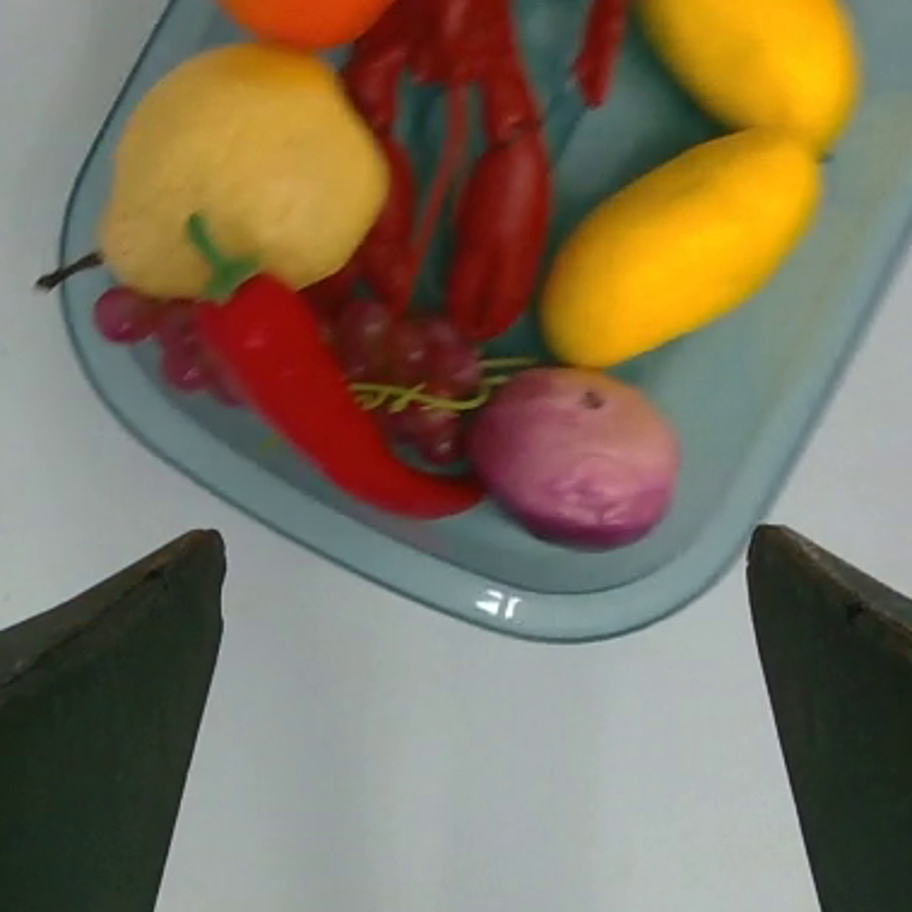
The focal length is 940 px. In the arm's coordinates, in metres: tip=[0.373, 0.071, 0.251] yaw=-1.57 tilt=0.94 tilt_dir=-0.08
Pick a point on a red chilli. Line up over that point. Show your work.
Red chilli: at (309, 395)
Going straight down, the gripper lands at: (439, 498)
Offset right in the image ≈ -0.039 m
Offset up in the image ≈ 0.032 m
Image right, in the arm's axes = (cos(yaw), sin(yaw)) = (cos(-1.57), sin(-1.57)) = (0.001, -1.000)
Image up, in the arm's axes = (-sin(yaw), cos(yaw)) = (1.000, 0.001)
Move = offset right · image right + offset up · image up = -0.039 · (0.001, -1.000) + 0.032 · (1.000, 0.001) = (0.032, 0.039) m
New position = tip + move = (0.373, 0.071) + (0.032, 0.039) = (0.405, 0.110) m
Distance to move = √(0.032² + 0.039²) = 0.050 m
Lined up before moving (within 0.02 m)? 0.050 ≥ 0.02, so no
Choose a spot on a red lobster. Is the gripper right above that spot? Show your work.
Red lobster: at (499, 143)
Going straight down, the gripper lands at: (439, 498)
Offset right in the image ≈ 0.023 m
Offset up in the image ≈ 0.126 m
Image right, in the arm's axes = (cos(yaw), sin(yaw)) = (cos(-1.57), sin(-1.57)) = (0.001, -1.000)
Image up, in the arm's axes = (-sin(yaw), cos(yaw)) = (1.000, 0.001)
Move = offset right · image right + offset up · image up = 0.023 · (0.001, -1.000) + 0.126 · (1.000, 0.001) = (0.126, -0.023) m
New position = tip + move = (0.373, 0.071) + (0.126, -0.023) = (0.499, 0.048) m
Distance to move = √(0.126² + (-0.023)²) = 0.128 m
Lined up (within 0.02 m)? 0.128 ≥ 0.02, so no
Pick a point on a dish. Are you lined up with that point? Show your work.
Dish: at (537, 610)
Going straight down, the gripper lands at: (439, 498)
Offset right in the image ≈ 0.031 m
Offset up in the image ≈ -0.036 m
Image right, in the arm's axes = (cos(yaw), sin(yaw)) = (cos(-1.57), sin(-1.57)) = (0.001, -1.000)
Image up, in the arm's axes = (-sin(yaw), cos(yaw)) = (1.000, 0.001)
Move = offset right · image right + offset up · image up = 0.031 · (0.001, -1.000) + (-0.036) · (1.000, 0.001) = (-0.036, -0.031) m
New position = tip + move = (0.373, 0.071) + (-0.036, -0.031) = (0.337, 0.040) m
Distance to move = √((-0.036)² + (-0.031)²) = 0.048 m
Lined up (within 0.02 m)? 0.048 ≥ 0.02, so no
